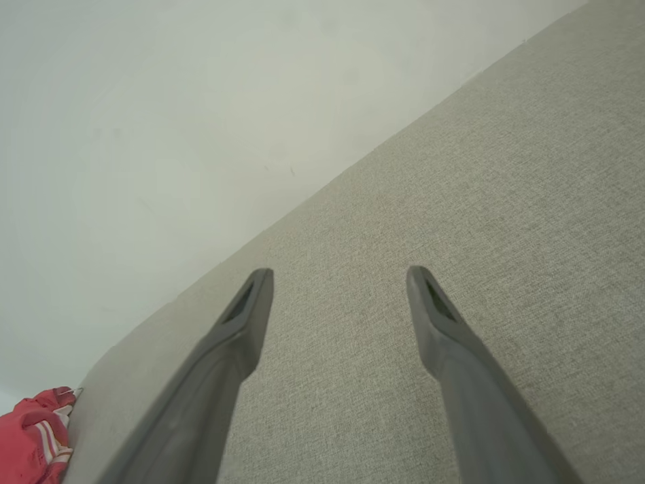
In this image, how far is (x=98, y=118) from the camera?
0.620m

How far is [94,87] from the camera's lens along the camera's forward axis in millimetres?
594

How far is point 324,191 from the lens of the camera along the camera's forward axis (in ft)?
1.496

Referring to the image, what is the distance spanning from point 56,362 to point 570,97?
4.069 feet

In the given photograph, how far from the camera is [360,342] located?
22.1cm

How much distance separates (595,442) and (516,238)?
114mm

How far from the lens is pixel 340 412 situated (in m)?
0.197

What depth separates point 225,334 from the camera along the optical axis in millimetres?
85

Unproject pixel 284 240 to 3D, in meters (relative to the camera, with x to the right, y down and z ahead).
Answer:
(-0.046, -0.002, 0.418)

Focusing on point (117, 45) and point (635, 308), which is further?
point (117, 45)

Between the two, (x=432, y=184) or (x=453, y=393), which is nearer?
(x=453, y=393)

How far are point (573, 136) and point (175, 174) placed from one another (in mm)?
639

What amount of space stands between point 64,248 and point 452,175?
32.30 inches

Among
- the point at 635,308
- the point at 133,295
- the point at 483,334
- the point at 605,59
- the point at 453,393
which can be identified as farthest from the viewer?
the point at 133,295

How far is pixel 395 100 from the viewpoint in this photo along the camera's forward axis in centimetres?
59.8

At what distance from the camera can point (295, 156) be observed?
64.9cm

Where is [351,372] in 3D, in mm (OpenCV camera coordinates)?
(18, 85, 211)

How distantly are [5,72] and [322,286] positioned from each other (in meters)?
0.668

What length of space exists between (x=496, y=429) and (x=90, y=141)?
2.512 feet

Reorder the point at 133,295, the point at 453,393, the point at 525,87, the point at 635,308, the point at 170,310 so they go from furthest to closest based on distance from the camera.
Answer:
the point at 133,295 > the point at 170,310 > the point at 525,87 > the point at 635,308 > the point at 453,393

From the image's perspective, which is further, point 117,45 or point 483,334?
point 117,45

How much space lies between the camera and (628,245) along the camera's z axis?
0.151m

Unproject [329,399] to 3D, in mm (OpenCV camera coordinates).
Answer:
(4, 101, 208)
